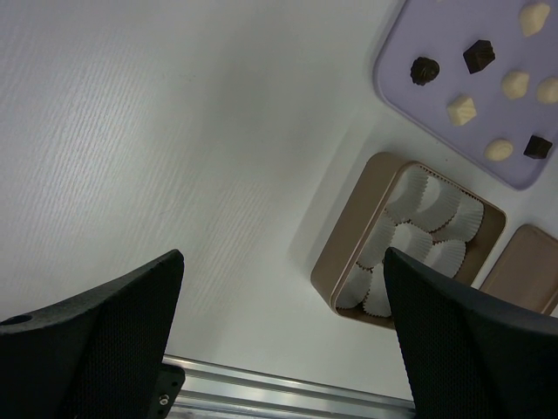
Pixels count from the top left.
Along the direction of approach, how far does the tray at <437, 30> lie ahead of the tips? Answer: Still 11.8 inches.
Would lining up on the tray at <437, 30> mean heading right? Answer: Yes
